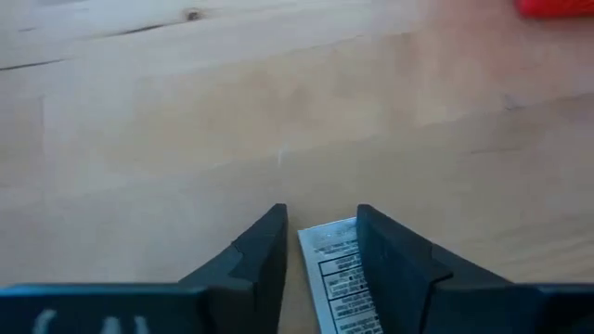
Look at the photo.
Q: Kindly provide the distance between the spot at pixel (102, 221) and the spot at pixel (66, 34). Answer in millimeters. Number only.
A: 69
Q: What distance separates the spot at pixel (66, 34) from the camera? Answer in millimeters. Number only.
A: 107
Q: what depth is the spot at pixel (102, 221) at
Answer in millimeters. Number only.
A: 95
Q: How far away does the spot at pixel (540, 215) sit from the point where this was shot? Answer in millimeters. Number only.
A: 102
Q: distance camera the spot at pixel (70, 198)
Answer in millimeters. Number only.
A: 96
